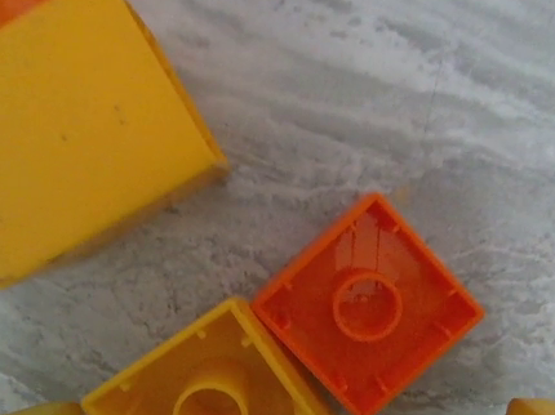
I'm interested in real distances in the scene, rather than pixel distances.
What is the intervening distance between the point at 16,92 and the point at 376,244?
0.066 metres

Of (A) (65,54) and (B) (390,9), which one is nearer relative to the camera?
(A) (65,54)

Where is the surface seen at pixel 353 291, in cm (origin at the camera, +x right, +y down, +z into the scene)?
(1.5, 1.7, 9.9)

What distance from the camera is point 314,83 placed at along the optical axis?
105mm

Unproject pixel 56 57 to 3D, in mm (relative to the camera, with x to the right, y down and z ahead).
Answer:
(-31, -21, 73)

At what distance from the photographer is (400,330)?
99mm

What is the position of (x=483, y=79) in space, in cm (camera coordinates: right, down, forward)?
(4.3, -2.6, 10.6)

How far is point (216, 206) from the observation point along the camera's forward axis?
0.105m

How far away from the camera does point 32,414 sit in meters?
0.082

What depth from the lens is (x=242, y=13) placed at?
104 mm

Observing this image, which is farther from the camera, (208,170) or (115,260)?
(115,260)

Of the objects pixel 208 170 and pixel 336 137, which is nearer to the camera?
pixel 208 170

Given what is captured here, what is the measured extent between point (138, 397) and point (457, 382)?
6.7 cm

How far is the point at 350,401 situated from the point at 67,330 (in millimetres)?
60

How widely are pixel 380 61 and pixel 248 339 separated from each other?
0.202 feet

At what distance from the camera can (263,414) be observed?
94 mm

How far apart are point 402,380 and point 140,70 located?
0.071 metres

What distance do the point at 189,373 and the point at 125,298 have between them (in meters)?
0.024

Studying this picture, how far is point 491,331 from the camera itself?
4.21 inches

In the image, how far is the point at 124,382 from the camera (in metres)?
0.085

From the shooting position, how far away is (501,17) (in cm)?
10.5
